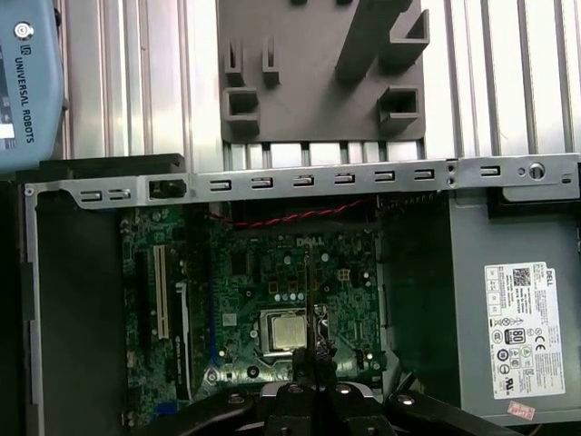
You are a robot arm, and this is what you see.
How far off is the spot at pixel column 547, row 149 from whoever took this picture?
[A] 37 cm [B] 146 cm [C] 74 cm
[A]
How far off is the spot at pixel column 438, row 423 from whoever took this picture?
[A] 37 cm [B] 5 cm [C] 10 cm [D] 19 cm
[C]
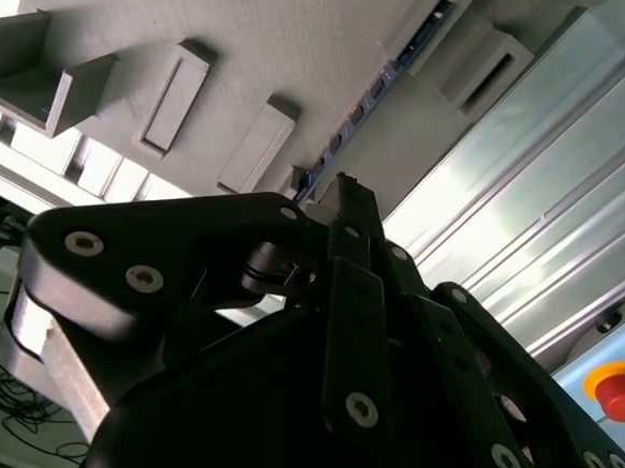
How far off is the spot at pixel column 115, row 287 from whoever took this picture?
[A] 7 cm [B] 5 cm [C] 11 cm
[A]
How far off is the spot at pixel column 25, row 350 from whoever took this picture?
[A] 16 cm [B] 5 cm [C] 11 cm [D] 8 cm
[D]
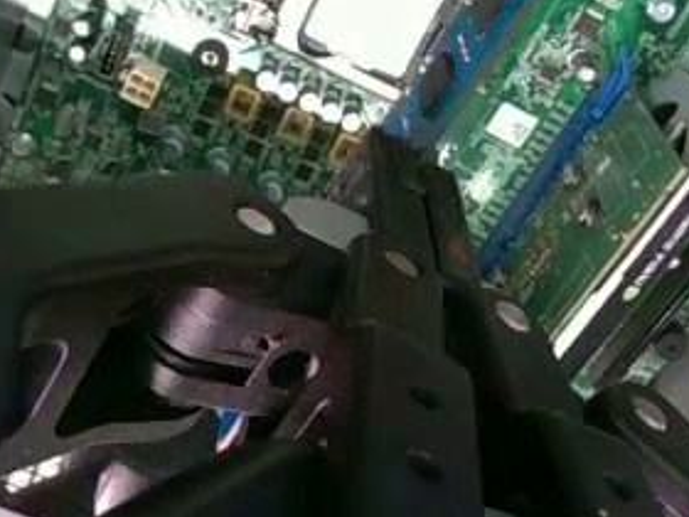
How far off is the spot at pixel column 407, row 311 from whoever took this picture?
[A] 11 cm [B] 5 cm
[A]
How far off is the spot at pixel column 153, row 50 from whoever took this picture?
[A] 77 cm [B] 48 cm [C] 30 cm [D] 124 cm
[C]
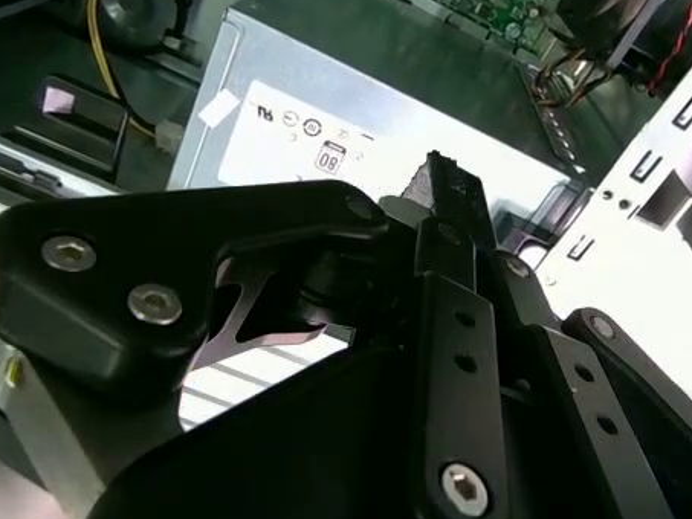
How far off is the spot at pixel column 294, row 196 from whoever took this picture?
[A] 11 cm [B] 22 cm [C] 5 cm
[A]
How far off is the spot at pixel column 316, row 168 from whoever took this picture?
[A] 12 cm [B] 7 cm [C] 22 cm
[C]
